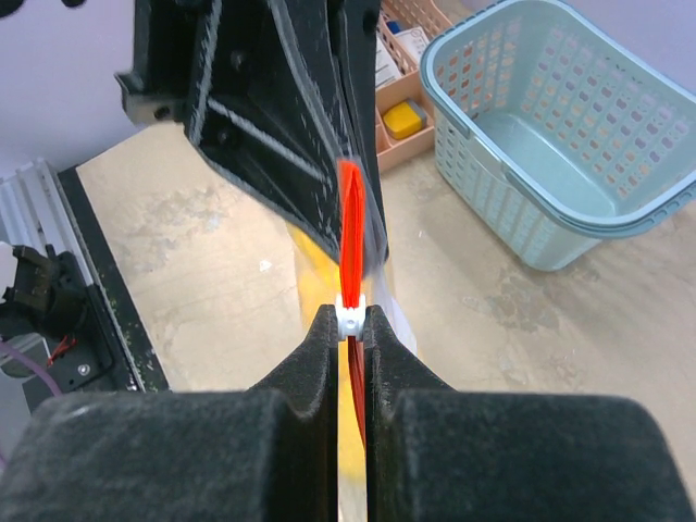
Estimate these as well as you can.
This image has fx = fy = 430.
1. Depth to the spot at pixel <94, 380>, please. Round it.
54 cm
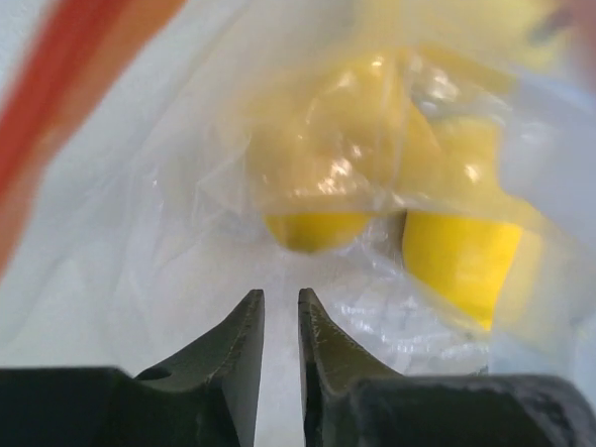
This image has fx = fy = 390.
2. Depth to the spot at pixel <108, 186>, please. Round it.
17 cm
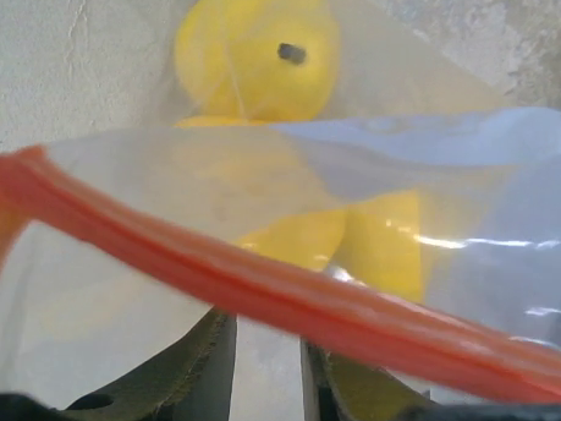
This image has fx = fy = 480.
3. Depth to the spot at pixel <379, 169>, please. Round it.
30 cm
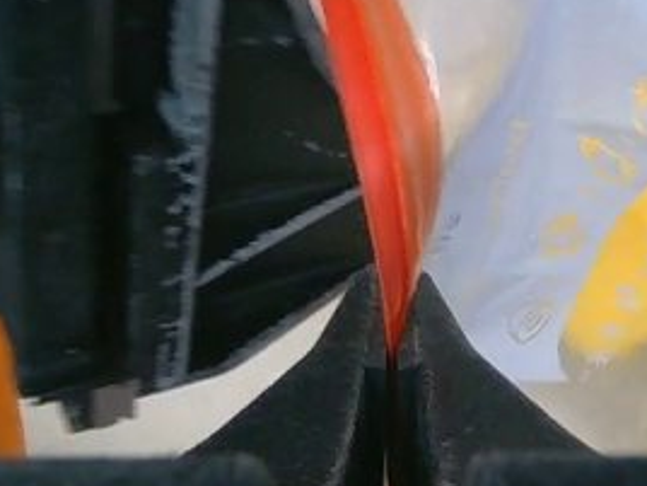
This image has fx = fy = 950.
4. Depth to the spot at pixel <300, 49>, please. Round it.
15 cm
